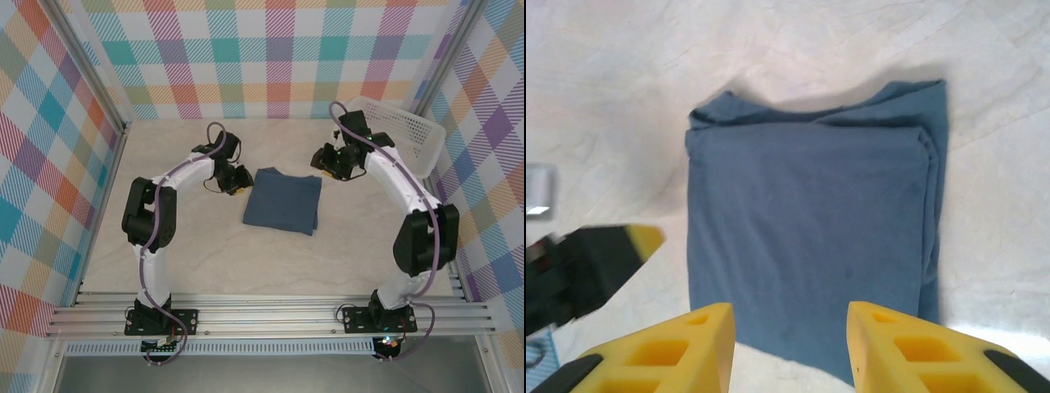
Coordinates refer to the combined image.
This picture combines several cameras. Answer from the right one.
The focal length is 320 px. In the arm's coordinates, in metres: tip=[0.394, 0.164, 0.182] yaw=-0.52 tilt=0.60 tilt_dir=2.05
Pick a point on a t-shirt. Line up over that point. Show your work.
T-shirt: at (808, 213)
Going straight down, the gripper lands at: (902, 215)
Error right in the picture ≈ -0.074 m
Error up in the picture ≈ -0.004 m
Picture right, in the arm's axes = (cos(yaw), sin(yaw)) = (cos(-0.52), sin(-0.52)) = (0.868, -0.497)
Picture up, in the arm's axes = (-sin(yaw), cos(yaw)) = (0.497, 0.868)
Move = error right × picture right + error up × picture up = -0.074 × (0.868, -0.497) + (-0.004) × (0.497, 0.868) = (-0.066, 0.033) m
Target = tip + move = (0.394, 0.164) + (-0.066, 0.033) = (0.328, 0.197) m
Distance to move = √((-0.066)² + 0.033²) = 0.074 m
Lined up before moving (within 0.02 m)? 0.074 ≥ 0.02, so no
